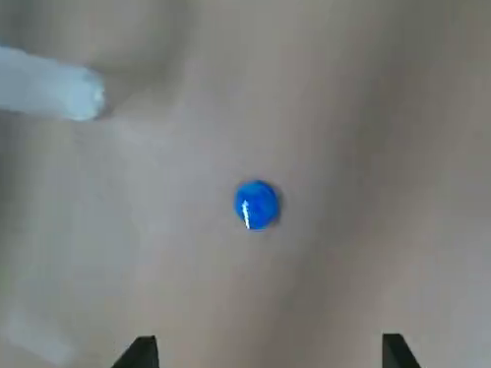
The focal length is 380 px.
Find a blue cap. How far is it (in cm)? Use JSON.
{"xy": [257, 204], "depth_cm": 51.5}
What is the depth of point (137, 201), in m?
0.608
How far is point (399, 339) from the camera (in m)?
0.132
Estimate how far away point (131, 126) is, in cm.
60.6
